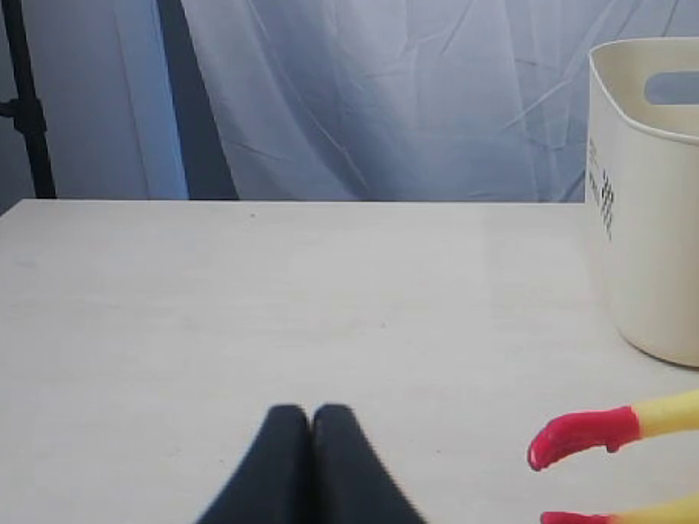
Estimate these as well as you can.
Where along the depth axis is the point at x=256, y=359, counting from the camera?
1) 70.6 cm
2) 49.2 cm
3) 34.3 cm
2
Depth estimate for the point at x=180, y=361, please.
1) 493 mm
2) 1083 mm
1
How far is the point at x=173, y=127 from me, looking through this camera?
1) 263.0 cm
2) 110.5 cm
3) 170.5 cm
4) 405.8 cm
2
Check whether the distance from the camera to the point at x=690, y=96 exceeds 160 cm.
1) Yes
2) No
2
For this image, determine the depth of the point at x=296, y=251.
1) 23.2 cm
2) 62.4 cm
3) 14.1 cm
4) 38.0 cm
2
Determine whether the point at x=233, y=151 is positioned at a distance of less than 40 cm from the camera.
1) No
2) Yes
1
